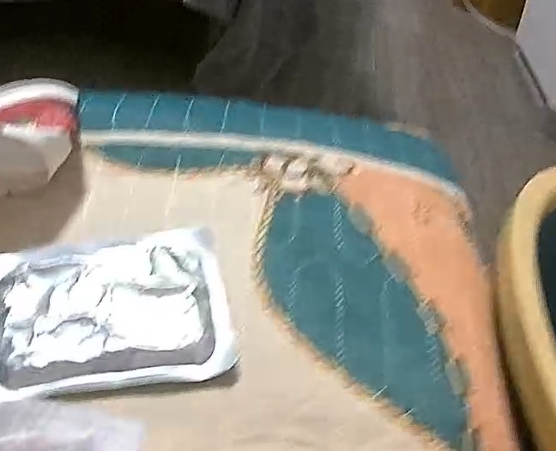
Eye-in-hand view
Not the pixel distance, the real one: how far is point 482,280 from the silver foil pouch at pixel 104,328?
0.166 m
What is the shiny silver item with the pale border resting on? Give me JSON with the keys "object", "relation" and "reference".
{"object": "shiny silver item", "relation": "on", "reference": "quilted fabric"}
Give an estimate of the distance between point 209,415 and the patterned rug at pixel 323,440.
0.039 m
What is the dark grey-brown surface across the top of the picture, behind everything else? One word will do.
Floor
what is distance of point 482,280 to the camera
0.231 m
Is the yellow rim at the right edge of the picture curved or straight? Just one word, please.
Curved
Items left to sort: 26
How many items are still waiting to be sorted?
There are 26 items left to sort.
